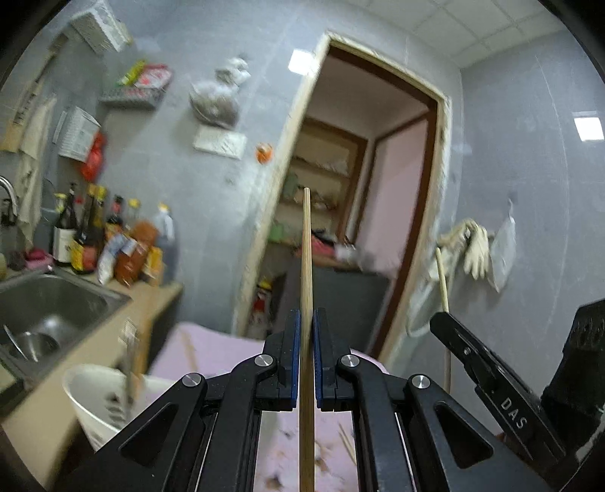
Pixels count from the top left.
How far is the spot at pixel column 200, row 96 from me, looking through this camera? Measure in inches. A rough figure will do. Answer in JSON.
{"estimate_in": 22}
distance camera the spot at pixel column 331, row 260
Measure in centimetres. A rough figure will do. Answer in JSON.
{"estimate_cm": 142}
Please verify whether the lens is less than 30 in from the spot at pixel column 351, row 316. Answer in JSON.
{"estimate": false}
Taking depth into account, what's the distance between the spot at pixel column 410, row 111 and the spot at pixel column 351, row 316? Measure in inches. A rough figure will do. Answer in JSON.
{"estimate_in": 63}
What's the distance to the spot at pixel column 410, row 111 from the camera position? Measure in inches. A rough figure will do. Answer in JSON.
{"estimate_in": 56}
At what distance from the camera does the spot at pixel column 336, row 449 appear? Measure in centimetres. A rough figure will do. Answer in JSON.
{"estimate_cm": 24}
